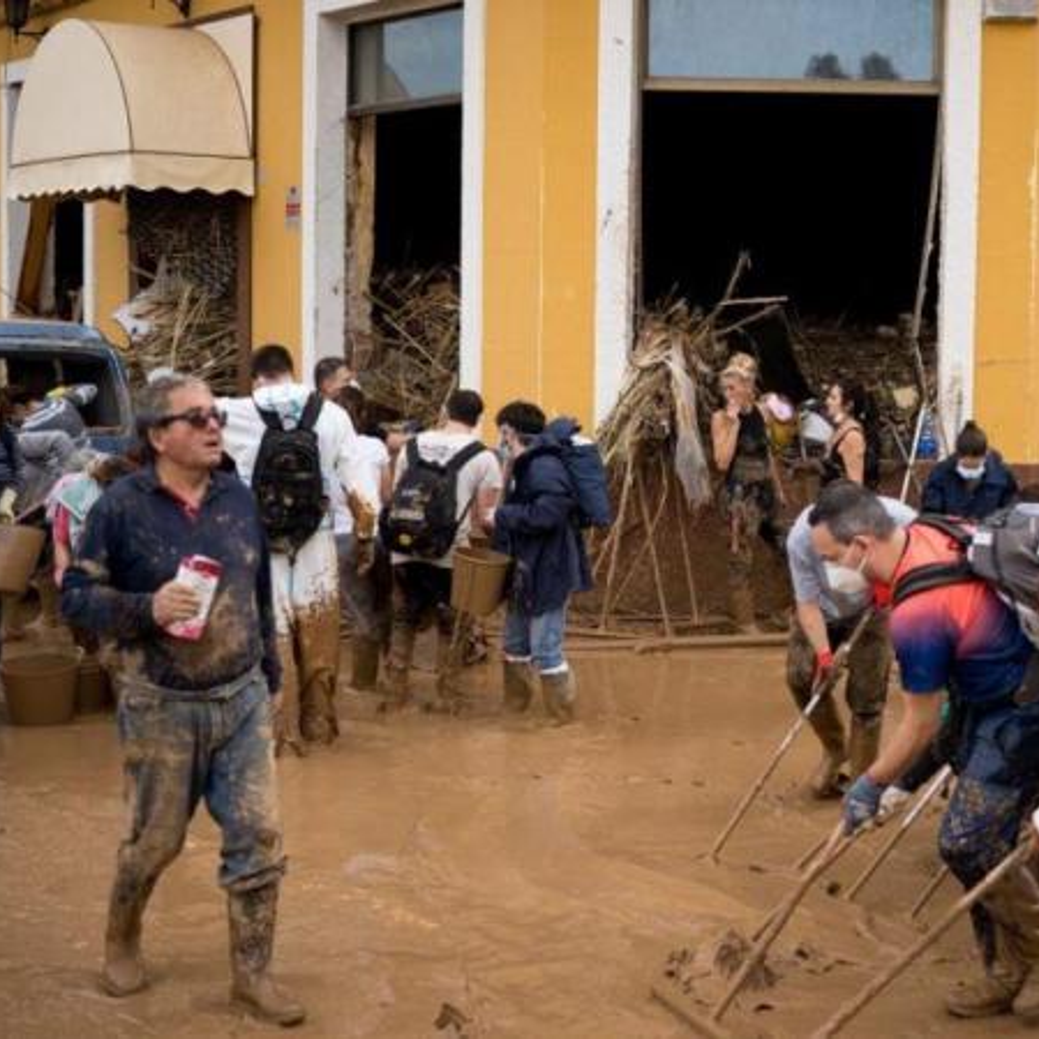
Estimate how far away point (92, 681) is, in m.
9.578
